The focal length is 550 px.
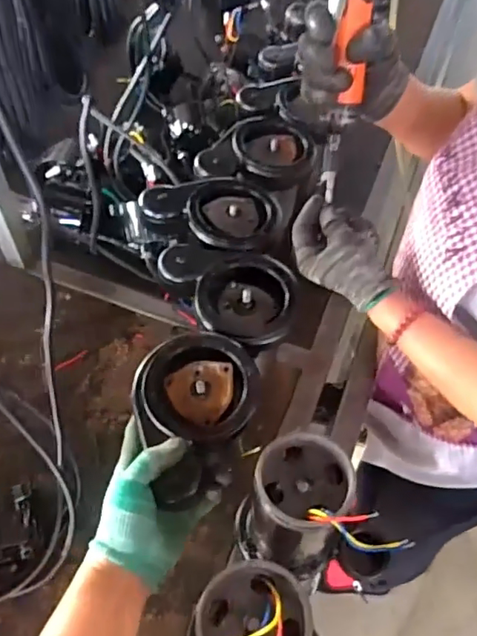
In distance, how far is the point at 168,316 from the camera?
0.795 metres

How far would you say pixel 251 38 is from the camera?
1088mm

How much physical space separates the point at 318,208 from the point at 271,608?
1.317ft

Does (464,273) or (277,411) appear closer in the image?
(464,273)

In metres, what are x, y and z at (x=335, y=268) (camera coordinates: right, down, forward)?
(0.102, -0.051, 0.576)

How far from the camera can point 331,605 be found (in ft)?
4.282

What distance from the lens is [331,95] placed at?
0.534 meters

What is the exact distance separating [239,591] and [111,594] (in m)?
0.102

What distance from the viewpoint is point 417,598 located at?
1269mm

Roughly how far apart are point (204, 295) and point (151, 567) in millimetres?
280

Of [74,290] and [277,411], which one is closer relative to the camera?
[277,411]

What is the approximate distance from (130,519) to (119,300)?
0.432 metres

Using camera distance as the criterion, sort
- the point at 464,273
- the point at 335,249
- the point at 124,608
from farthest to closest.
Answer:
the point at 335,249 → the point at 464,273 → the point at 124,608

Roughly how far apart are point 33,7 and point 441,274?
42.3 centimetres

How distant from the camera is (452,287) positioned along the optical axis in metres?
0.524

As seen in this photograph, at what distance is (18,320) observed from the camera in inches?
31.25

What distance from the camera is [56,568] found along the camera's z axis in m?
0.574

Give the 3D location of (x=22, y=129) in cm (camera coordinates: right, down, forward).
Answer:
(-17.2, -14.9, 46.0)

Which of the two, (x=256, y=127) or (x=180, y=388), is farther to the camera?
(x=256, y=127)

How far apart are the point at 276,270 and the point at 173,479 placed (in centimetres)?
25.2

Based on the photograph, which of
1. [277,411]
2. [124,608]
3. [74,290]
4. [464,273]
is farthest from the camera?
[74,290]

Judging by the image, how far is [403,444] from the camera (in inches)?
30.19

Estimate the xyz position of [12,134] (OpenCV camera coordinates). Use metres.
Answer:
(-0.176, -0.142, 0.450)
